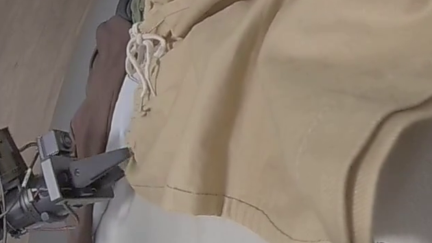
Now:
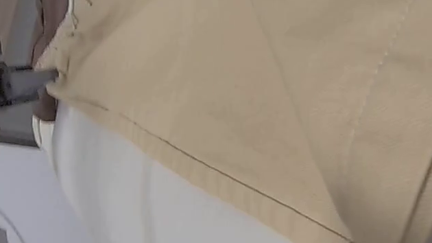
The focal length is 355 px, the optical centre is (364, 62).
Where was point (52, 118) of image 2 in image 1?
out of view
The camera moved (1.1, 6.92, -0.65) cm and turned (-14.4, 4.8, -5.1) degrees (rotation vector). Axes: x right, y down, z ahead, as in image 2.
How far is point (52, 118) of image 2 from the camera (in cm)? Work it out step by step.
In image 1: out of view, so can't triangulate
Depth by eye ≈ 46.3 cm
